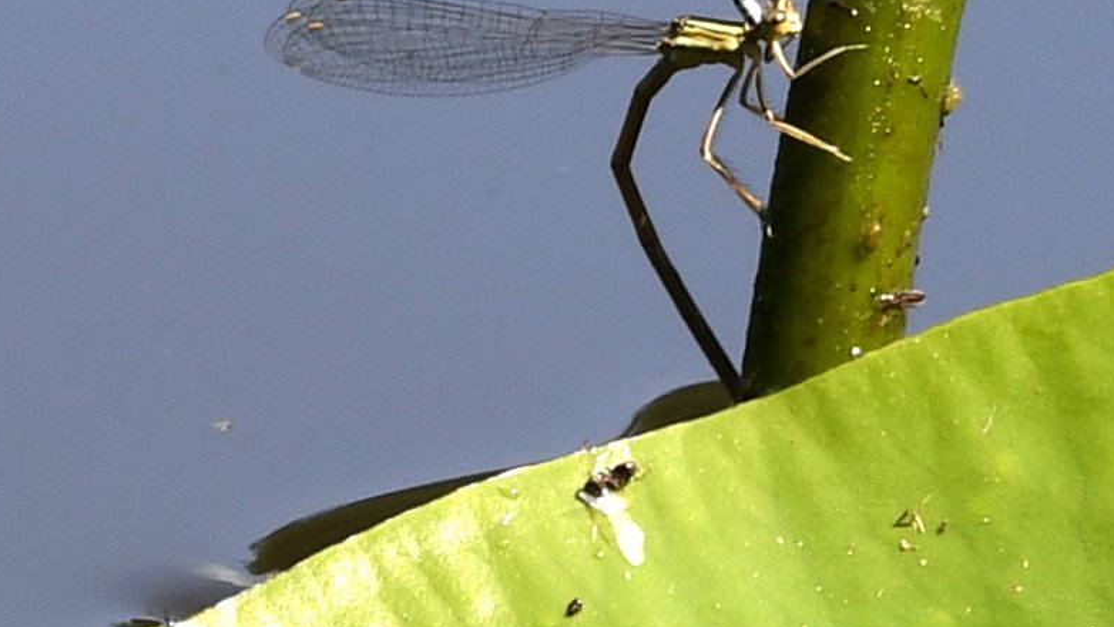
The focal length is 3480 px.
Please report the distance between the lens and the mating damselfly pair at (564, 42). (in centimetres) 19.0 centimetres
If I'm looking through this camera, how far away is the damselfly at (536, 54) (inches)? 7.6 inches
